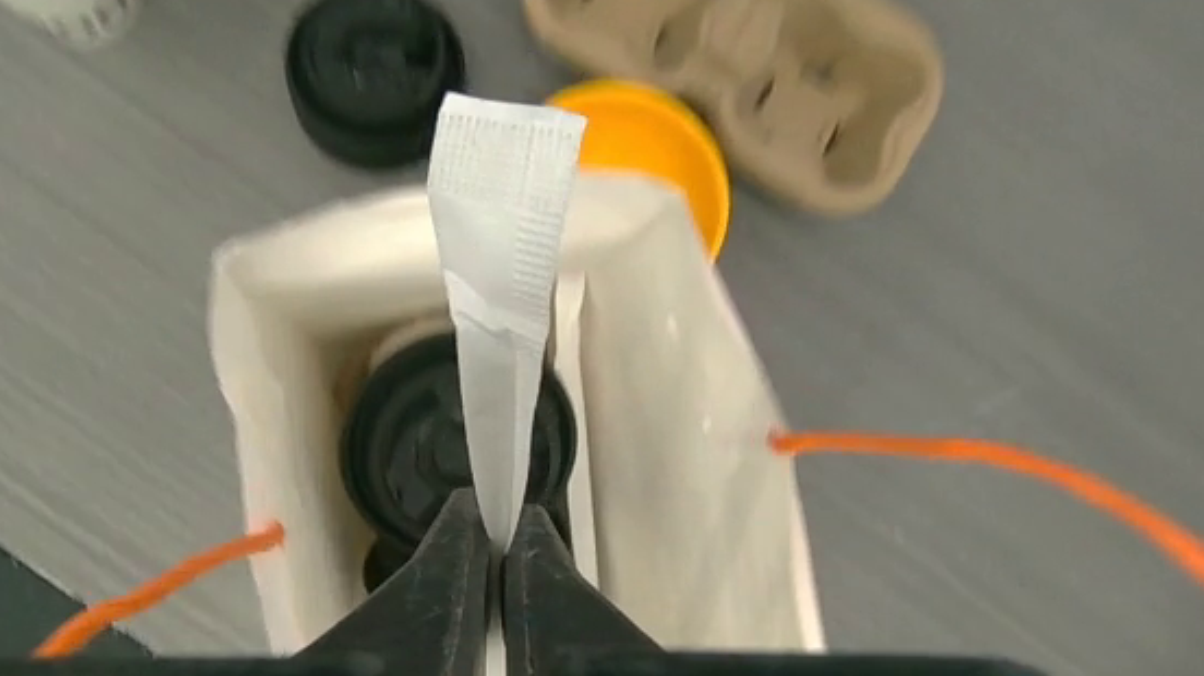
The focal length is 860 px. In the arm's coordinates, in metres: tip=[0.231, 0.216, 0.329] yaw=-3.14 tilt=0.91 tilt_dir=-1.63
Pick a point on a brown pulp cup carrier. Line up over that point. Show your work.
Brown pulp cup carrier: at (812, 73)
Going straight down, the gripper lands at: (465, 472)
Gap right in the image ≈ 0.184 m
Gap up in the image ≈ 0.217 m
Image right, in the arm's axes = (cos(yaw), sin(yaw)) = (cos(-3.14), sin(-3.14)) = (-1.000, -0.002)
Image up, in the arm's axes = (-sin(yaw), cos(yaw)) = (0.002, -1.000)
Move = gap right × image right + gap up × image up = 0.184 × (-1.000, -0.002) + 0.217 × (0.002, -1.000) = (-0.184, -0.217) m
Goal = tip + move = (0.231, 0.216) + (-0.184, -0.217) = (0.047, -0.001) m
Length of the move = √((-0.184)² + (-0.217)²) = 0.285 m
Lined up to begin with (within 0.02 m)? 0.285 ≥ 0.02, so no
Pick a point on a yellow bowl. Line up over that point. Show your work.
Yellow bowl: at (644, 131)
Going straight down, the gripper lands at: (465, 472)
Gap right in the image ≈ 0.086 m
Gap up in the image ≈ 0.170 m
Image right, in the arm's axes = (cos(yaw), sin(yaw)) = (cos(-3.14), sin(-3.14)) = (-1.000, -0.002)
Image up, in the arm's axes = (-sin(yaw), cos(yaw)) = (0.002, -1.000)
Move = gap right × image right + gap up × image up = 0.086 × (-1.000, -0.002) + 0.170 × (0.002, -1.000) = (-0.086, -0.170) m
Goal = tip + move = (0.231, 0.216) + (-0.086, -0.170) = (0.145, 0.046) m
Length of the move = √((-0.086)² + (-0.170)²) = 0.191 m
Lined up to begin with (within 0.02 m)? 0.191 ≥ 0.02, so no
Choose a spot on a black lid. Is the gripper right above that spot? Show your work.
Black lid: at (371, 49)
Going straight down, the gripper lands at: (465, 472)
Gap right in the image ≈ -0.049 m
Gap up in the image ≈ 0.207 m
Image right, in the arm's axes = (cos(yaw), sin(yaw)) = (cos(-3.14), sin(-3.14)) = (-1.000, -0.002)
Image up, in the arm's axes = (-sin(yaw), cos(yaw)) = (0.002, -1.000)
Move = gap right × image right + gap up × image up = -0.049 × (-1.000, -0.002) + 0.207 × (0.002, -1.000) = (0.049, -0.207) m
Goal = tip + move = (0.231, 0.216) + (0.049, -0.207) = (0.280, 0.009) m
Length of the move = √(0.049² + (-0.207)²) = 0.213 m
Lined up (within 0.02 m)? 0.213 ≥ 0.02, so no
